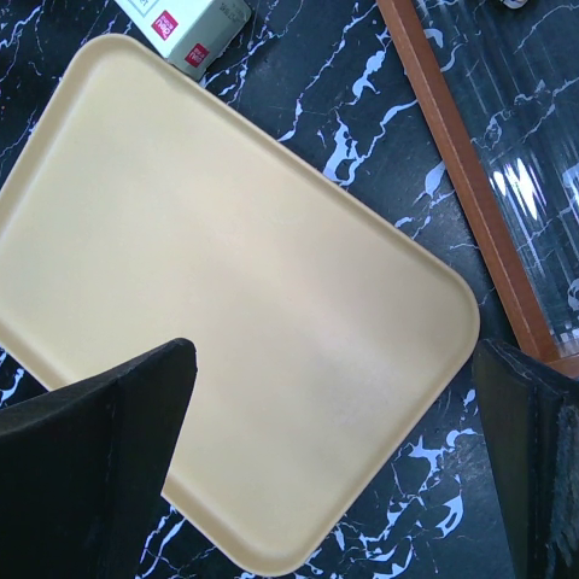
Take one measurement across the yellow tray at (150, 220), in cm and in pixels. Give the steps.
True span ≈ 30.6 cm
Edges: (19, 159), (389, 452)
Span in pixels = sqrt((389 - 19)^2 + (452 - 159)^2) = 472 px
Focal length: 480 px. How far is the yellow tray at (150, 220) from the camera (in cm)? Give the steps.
Depth = focal length * true span / span in pixels = 480 * 30.6 / 472 = 31.1 cm
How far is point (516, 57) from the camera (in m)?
0.254
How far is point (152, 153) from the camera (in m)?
0.301
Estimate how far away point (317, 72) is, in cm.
27.9
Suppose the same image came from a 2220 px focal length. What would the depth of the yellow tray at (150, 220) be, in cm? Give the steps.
Depth = focal length * true span / span in pixels = 2220 * 30.6 / 472 = 143.9 cm
